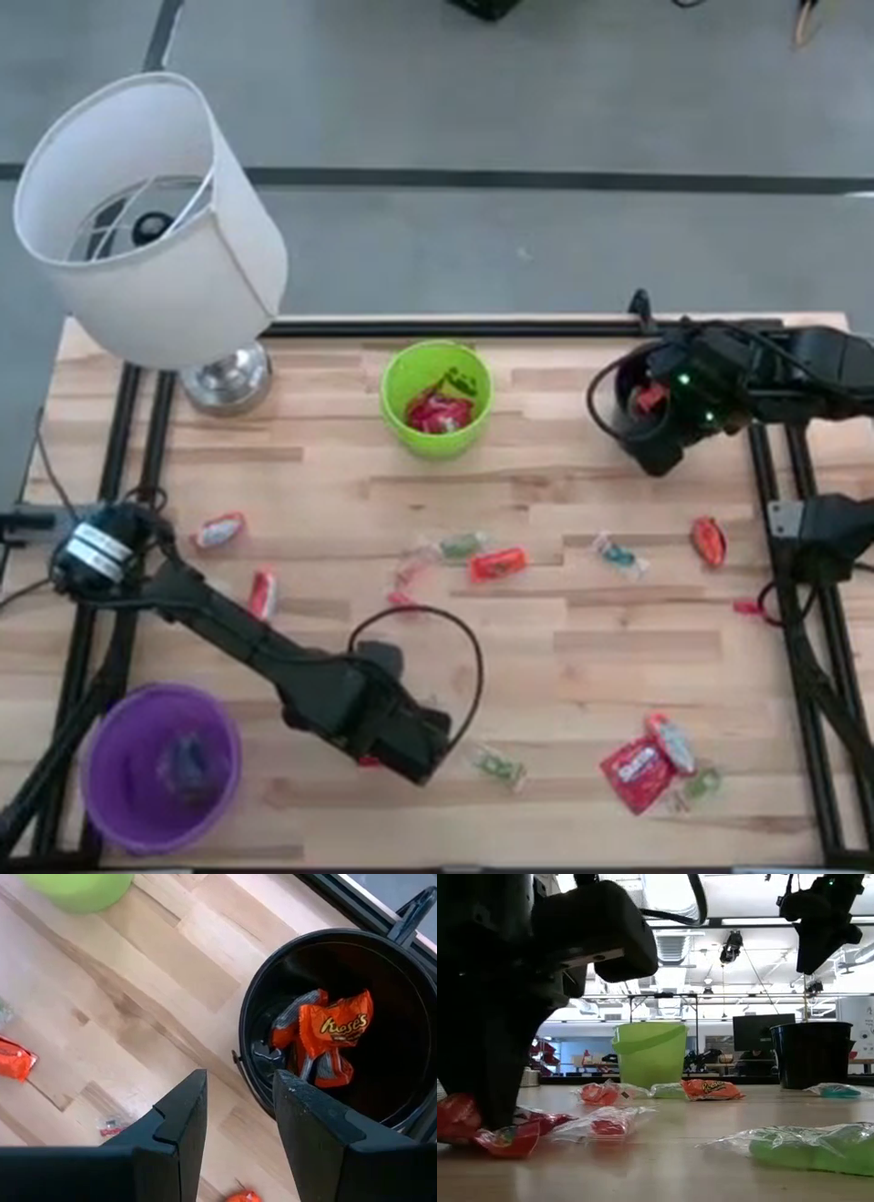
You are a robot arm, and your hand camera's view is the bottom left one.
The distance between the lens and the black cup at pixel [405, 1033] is 236 mm.
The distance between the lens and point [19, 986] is 307 mm.
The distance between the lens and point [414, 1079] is 214 mm.
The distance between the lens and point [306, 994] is 294 mm.
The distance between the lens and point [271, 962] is 200 mm.
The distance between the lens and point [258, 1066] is 296 mm.
